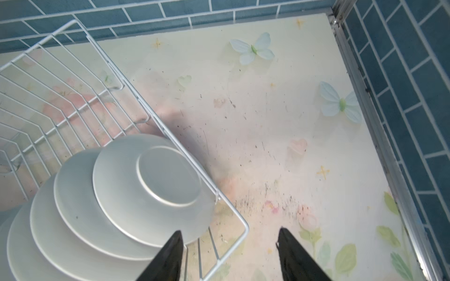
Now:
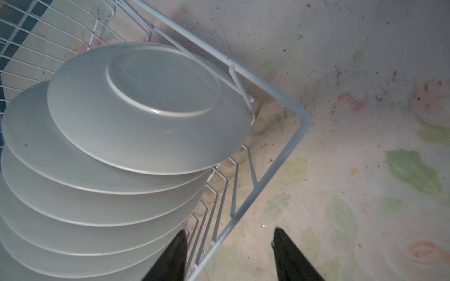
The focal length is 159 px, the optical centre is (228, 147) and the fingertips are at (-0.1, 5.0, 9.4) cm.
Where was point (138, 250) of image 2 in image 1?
out of view
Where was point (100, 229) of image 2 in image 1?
out of view
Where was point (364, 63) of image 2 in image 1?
[278, 187]
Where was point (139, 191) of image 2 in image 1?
[144, 257]
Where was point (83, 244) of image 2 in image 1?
out of view
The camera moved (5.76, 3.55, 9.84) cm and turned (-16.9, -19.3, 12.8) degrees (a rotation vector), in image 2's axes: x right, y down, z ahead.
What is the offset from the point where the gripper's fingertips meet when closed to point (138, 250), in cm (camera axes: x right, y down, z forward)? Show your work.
Same point in image 1: out of view, so can't triangulate
Depth by eye: about 13.8 cm
Right of the camera: about -7.9 cm
Down from the camera: about 8.5 cm
From the fingertips = (right, down, depth) - fingertips = (-7.9, 8.5, 13.8) - (-0.1, 5.0, 9.4) = (-7.8, 3.5, 4.4) cm
Between the fingers? no
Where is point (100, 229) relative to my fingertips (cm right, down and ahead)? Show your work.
Same point in image 1: out of view, so can't triangulate
Depth by eye: about 11.7 cm
Right of the camera: about -9.5 cm
Down from the camera: about 5.7 cm
From the fingertips = (right, down, depth) - fingertips = (-9.5, 5.7, 11.7) - (-0.1, 5.0, 9.4) = (-9.4, 0.7, 2.3) cm
Between the fingers? no
